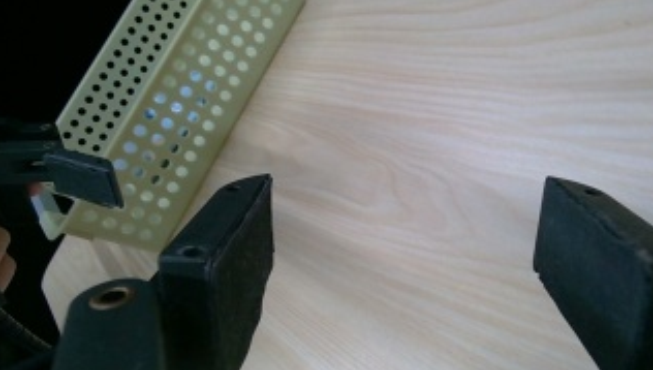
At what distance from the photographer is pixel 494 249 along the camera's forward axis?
19.7cm

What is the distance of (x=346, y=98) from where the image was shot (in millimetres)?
316

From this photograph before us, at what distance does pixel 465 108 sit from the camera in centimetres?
23.9

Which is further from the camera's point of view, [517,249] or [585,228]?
[517,249]

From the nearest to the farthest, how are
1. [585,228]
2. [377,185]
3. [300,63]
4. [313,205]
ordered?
1. [585,228]
2. [377,185]
3. [313,205]
4. [300,63]

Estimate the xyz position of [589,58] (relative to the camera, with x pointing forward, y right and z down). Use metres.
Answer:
(0.200, 0.124, -0.059)

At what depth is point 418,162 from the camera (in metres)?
0.247

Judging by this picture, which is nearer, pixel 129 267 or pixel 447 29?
pixel 447 29

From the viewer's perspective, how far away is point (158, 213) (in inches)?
15.27

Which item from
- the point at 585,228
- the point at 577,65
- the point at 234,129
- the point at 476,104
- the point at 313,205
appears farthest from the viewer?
the point at 234,129

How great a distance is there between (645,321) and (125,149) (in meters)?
0.361

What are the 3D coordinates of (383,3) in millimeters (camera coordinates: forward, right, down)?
(332, 43, -137)

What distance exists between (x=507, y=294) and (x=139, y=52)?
49.2 cm

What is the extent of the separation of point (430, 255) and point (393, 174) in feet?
0.186

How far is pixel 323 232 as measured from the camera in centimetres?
27.7

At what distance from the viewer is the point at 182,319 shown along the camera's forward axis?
0.235 feet

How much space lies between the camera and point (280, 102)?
0.375 metres

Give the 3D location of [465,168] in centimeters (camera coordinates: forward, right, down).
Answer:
(22.4, 7.1, -0.8)

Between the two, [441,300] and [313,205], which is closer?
[441,300]

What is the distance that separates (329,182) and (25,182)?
16.4 centimetres

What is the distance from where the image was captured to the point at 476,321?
0.190 metres

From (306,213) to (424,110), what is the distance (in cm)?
10.0

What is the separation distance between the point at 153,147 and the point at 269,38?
0.454 ft
